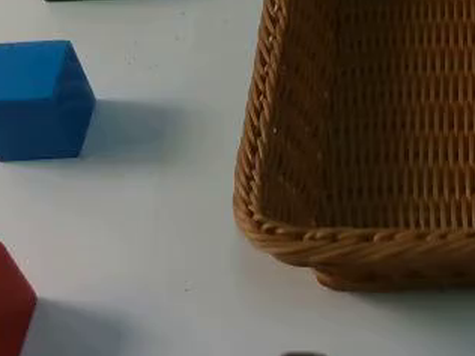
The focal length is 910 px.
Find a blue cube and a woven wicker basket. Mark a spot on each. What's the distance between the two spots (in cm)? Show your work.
Blue cube: at (29, 99), depth ≈ 50.7 cm
Woven wicker basket: at (450, 129), depth ≈ 52.7 cm
Offset in the image plane ≈ 23.4 cm
Depth offset = 52.7 − 50.7 = 2.0 cm
Total distance = √(offset in the image plane² + depth offset²) = √(23.4² + 2.0²) = 23.5 cm
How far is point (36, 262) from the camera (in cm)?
49.5
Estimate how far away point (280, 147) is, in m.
0.46
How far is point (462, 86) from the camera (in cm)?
55.0
